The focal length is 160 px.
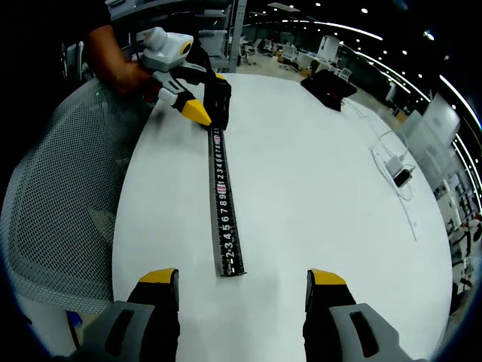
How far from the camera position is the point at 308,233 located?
186 mm

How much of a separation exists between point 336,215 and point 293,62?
4.436m

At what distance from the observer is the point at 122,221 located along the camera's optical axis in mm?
162

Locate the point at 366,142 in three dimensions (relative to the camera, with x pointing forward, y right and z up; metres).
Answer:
(0.348, 0.366, 0.146)

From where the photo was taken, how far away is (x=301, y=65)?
2733 millimetres

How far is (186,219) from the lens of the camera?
17.8 cm

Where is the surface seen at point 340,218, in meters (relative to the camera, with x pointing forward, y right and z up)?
(0.203, 0.147, -0.039)

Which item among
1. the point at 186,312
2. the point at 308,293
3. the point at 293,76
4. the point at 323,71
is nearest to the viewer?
the point at 308,293

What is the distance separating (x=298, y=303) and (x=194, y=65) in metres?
0.428

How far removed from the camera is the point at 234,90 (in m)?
0.382

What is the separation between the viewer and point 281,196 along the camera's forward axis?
0.211m

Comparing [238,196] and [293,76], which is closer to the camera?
[238,196]

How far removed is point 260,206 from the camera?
0.199m

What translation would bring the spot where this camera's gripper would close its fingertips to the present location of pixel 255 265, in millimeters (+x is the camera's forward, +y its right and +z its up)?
(34, 10, -17)

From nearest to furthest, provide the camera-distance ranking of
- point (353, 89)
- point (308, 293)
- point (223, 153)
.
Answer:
point (308, 293)
point (223, 153)
point (353, 89)

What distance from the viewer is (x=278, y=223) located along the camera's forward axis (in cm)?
18.9

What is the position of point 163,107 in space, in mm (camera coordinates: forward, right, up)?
(310, -190, 203)

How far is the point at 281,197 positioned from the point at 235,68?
1.027 metres

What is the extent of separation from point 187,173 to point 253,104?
0.249 metres

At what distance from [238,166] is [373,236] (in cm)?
25.3

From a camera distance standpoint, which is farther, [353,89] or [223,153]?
[353,89]

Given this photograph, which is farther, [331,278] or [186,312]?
[186,312]

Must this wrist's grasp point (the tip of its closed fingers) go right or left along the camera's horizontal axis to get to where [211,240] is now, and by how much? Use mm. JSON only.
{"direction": "left", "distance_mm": 39}

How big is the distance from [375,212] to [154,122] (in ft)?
1.552

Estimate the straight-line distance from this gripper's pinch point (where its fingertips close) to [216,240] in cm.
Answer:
5.0

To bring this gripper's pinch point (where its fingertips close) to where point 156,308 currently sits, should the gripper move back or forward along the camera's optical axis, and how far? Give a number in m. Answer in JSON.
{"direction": "back", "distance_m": 0.070}

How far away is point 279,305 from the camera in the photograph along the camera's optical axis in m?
0.137
